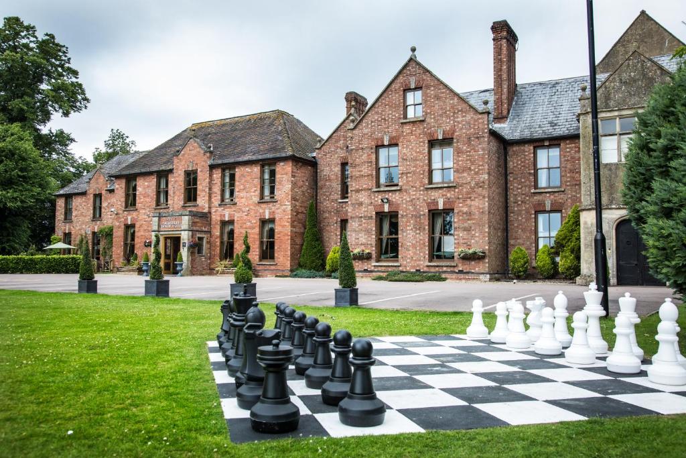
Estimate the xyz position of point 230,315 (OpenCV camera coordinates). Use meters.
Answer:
(-1.02, 0.78, 4.73)

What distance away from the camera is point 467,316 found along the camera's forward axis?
354 inches

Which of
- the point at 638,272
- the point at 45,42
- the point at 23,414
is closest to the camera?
the point at 23,414

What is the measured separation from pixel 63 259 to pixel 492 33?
81.3 ft

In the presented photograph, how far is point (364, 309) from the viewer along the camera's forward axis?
1033 cm

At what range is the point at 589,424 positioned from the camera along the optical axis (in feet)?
10.2

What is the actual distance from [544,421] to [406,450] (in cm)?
103

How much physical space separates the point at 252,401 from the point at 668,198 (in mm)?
4561

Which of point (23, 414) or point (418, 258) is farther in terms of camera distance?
point (418, 258)

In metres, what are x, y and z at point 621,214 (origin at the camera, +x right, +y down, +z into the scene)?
(9.11, -0.48, 17.08)

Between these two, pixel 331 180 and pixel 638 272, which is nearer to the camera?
pixel 638 272

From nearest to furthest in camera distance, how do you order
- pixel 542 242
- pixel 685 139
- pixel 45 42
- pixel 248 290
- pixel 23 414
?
pixel 23 414 < pixel 685 139 < pixel 248 290 < pixel 542 242 < pixel 45 42

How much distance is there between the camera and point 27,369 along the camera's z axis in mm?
4379

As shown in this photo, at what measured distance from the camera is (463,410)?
3.44 metres

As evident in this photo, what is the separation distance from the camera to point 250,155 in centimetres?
2677

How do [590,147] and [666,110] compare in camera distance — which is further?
[590,147]

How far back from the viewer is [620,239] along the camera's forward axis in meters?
17.2

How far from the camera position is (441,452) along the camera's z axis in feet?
8.82

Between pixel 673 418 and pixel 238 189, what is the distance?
25011mm

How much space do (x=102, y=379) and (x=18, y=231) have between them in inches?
1402

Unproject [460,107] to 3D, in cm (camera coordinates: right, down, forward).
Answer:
(489, -505, 2172)

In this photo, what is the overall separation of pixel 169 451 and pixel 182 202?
2710 cm

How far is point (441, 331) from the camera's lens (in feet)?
23.3
